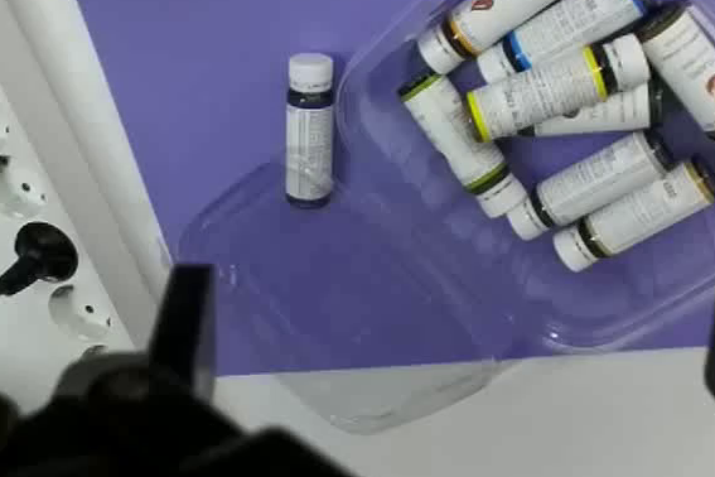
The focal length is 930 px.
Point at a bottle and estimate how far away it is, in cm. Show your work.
Location: (309, 100)
Endpoints: (308, 207), (311, 53)
Size in the image = sqrt((311 - 308)^2 + (207 - 53)^2) = 154 px
Actual size ≈ 8.2 cm
Distance = focal length * actual size / size in the image = 930 * 8.2 / 154 = 49.5 cm
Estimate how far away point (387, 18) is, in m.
0.450
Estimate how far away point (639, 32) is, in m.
0.398
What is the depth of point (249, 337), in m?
0.570
